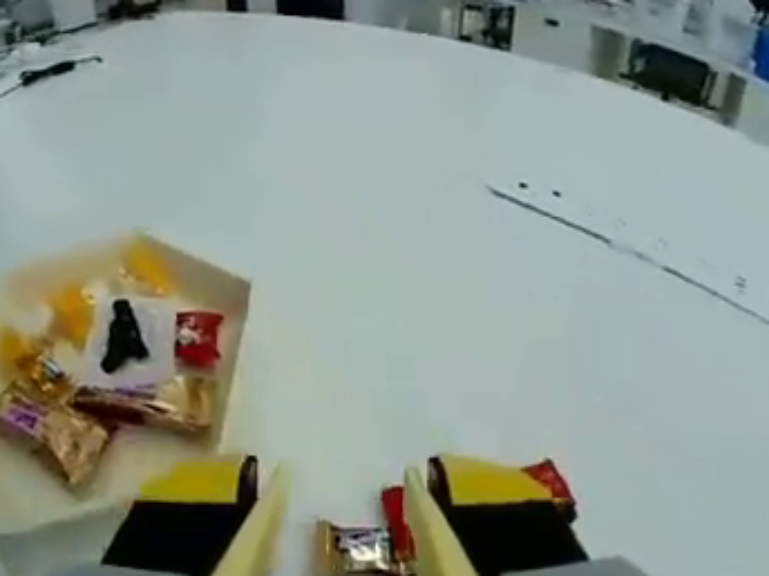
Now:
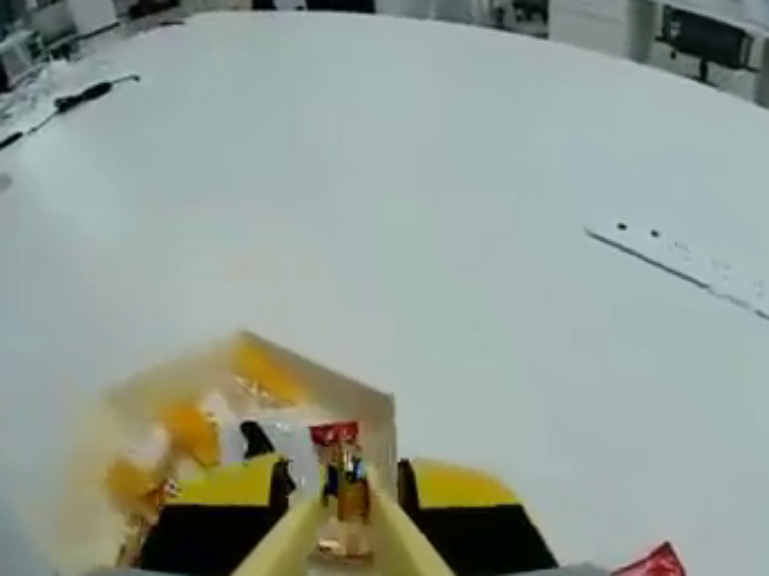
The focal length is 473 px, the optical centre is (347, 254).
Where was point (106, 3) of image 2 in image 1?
[87, 1]
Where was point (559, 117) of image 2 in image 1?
[485, 104]
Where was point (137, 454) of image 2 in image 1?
[20, 324]
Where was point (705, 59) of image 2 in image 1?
[667, 92]
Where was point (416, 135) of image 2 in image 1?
[341, 109]
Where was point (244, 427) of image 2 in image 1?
[116, 304]
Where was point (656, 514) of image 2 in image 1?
[532, 433]
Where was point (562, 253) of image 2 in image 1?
[457, 202]
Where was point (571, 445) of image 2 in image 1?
[438, 356]
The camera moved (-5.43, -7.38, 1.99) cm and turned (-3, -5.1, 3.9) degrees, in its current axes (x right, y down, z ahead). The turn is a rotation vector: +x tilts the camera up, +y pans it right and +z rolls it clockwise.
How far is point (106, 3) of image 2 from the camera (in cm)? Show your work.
Match in image 1: (87, 1)
Lens distortion: too large to triangulate
Estimated depth: about 500.1 cm
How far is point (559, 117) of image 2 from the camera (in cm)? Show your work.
Match in image 1: (485, 104)
Lens distortion: too large to triangulate
Estimated depth: about 57.3 cm
